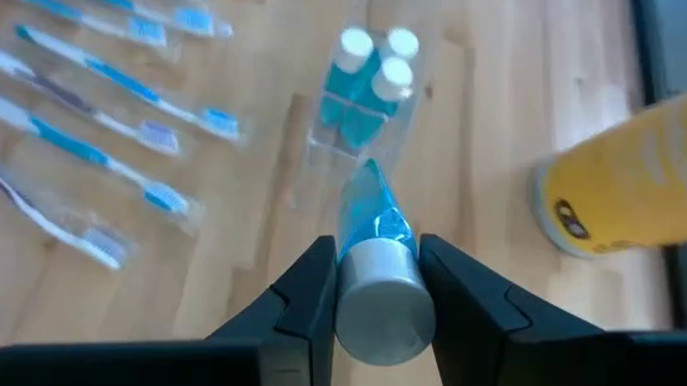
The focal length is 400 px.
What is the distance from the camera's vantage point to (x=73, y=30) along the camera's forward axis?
315mm

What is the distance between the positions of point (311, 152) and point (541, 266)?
9.55 inches

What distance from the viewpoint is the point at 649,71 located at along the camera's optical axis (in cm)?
48.6

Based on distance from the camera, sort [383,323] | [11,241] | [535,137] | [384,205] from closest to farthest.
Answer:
[383,323], [384,205], [11,241], [535,137]

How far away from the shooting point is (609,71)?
47.2 cm

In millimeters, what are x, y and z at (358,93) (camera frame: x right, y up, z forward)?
(11, 73, 297)

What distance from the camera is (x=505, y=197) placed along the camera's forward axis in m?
0.388

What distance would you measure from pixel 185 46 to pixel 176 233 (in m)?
0.157

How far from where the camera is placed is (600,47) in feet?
1.576

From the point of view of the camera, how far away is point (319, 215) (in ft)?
1.101

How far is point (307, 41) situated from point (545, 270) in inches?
12.26

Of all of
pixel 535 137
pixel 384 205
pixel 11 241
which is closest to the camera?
pixel 384 205

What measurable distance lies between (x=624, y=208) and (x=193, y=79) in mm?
354

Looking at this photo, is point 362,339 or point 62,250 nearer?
point 362,339

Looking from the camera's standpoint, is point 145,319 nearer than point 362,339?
No

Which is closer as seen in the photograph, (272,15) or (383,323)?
(383,323)

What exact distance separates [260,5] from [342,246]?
331 millimetres

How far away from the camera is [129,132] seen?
30.9 cm

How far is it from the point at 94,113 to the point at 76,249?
102 mm

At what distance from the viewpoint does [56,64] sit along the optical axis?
0.305 metres

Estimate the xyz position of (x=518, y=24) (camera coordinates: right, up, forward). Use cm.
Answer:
(19.8, 19.2, 45.2)

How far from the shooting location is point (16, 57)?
299mm

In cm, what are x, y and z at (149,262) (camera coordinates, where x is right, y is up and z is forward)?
(-14.2, -5.1, 29.6)
